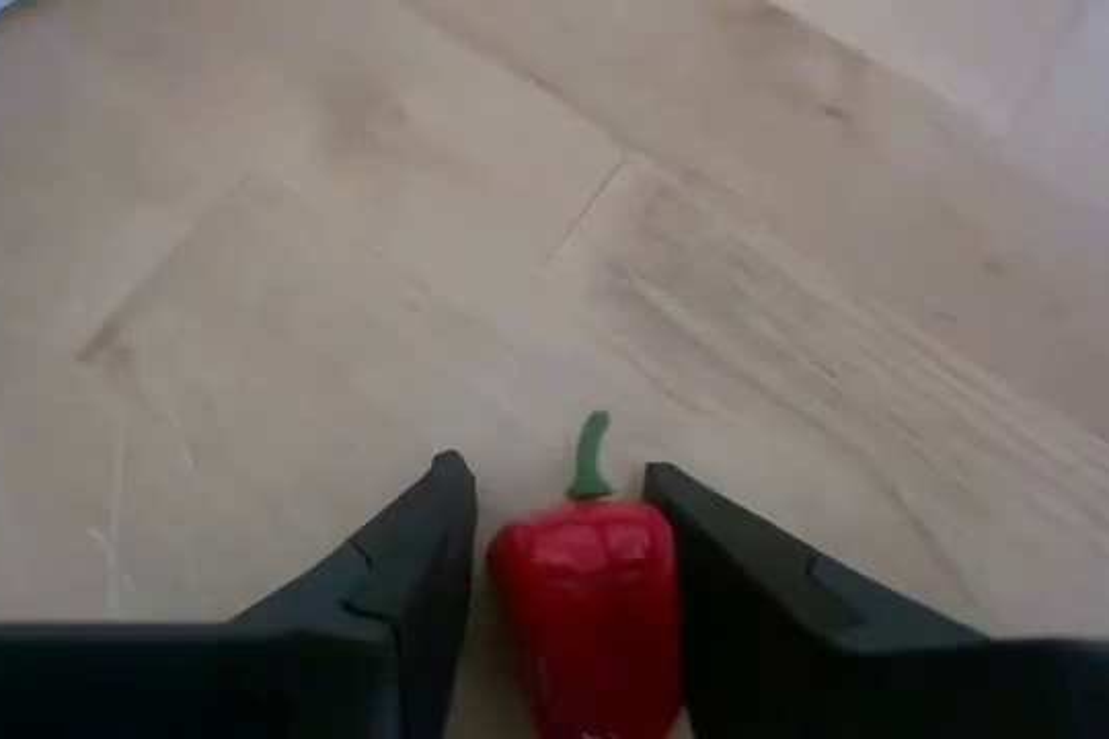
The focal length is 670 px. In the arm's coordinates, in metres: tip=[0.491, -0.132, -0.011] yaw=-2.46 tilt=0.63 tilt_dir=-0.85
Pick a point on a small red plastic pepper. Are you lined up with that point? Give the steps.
Small red plastic pepper: pixel (584, 608)
Going straight down, the gripper lands at: (563, 487)
Gap right in the image ≈ 0.001 m
Gap up in the image ≈ -0.018 m
Image right, in the arm's axes = (cos(yaw), sin(yaw)) = (cos(-2.46), sin(-2.46)) = (-0.777, -0.630)
Image up, in the arm's axes = (-sin(yaw), cos(yaw)) = (0.630, -0.777)
Move = gap right * image right + gap up * image up = 0.001 * (-0.777, -0.630) + (-0.018) * (0.630, -0.777) = (-0.012, 0.013) m
New position = tip + move = (0.491, -0.132) + (-0.012, 0.013) = (0.479, -0.119) m
Distance to move = sqrt((-0.012)^2 + 0.013^2) = 0.018 m
Lined up (within 0.02 m)? 0.018 < 0.02, so yes
